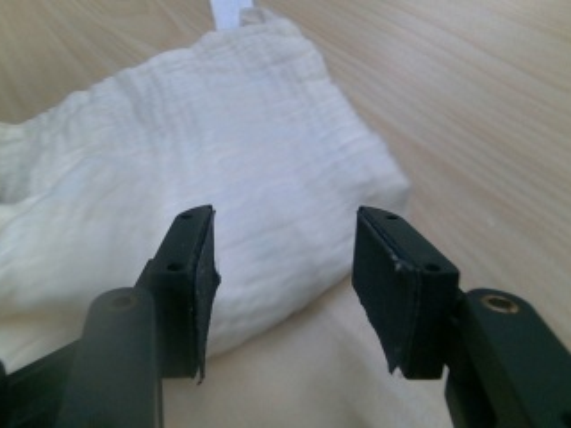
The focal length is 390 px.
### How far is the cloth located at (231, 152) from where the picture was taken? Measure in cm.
19.3 centimeters

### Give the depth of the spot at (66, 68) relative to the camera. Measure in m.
0.251 meters

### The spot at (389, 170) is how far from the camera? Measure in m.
0.178 meters

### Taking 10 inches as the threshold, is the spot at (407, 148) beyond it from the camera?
no

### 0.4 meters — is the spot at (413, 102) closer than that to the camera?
yes

